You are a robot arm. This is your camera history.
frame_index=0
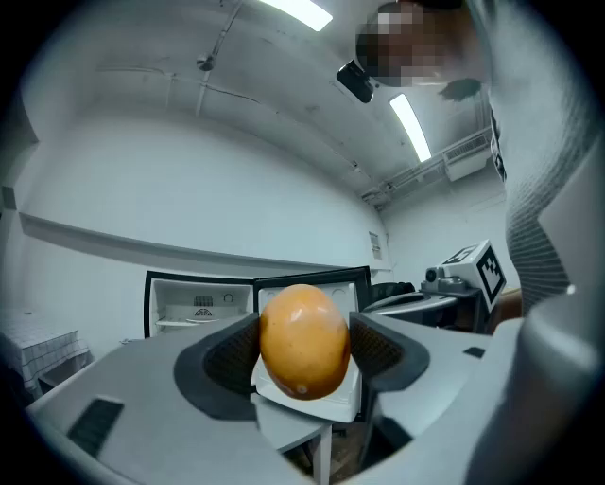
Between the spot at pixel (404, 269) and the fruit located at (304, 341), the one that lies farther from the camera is the spot at pixel (404, 269).
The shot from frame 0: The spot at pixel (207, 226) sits 102.9 cm from the camera.
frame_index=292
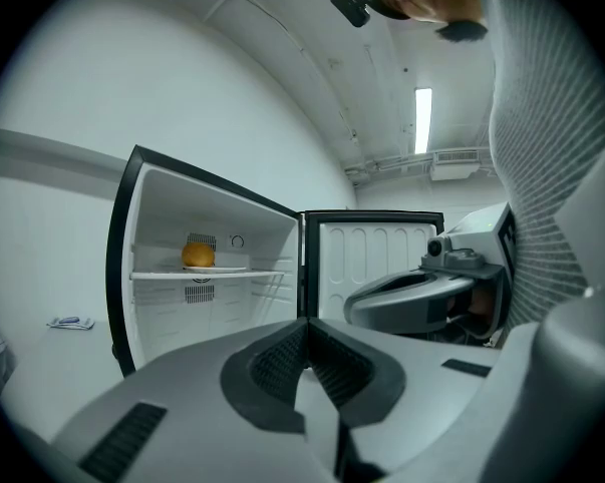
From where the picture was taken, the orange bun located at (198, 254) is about 29.2 cm away.
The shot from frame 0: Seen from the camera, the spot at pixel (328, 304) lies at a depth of 10.4 cm.
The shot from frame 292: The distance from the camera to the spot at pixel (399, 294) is 9.7 cm.
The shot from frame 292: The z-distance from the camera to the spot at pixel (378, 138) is 212.4 cm.
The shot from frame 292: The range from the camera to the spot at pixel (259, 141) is 108.4 cm.
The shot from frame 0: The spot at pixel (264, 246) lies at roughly 127.9 cm from the camera.
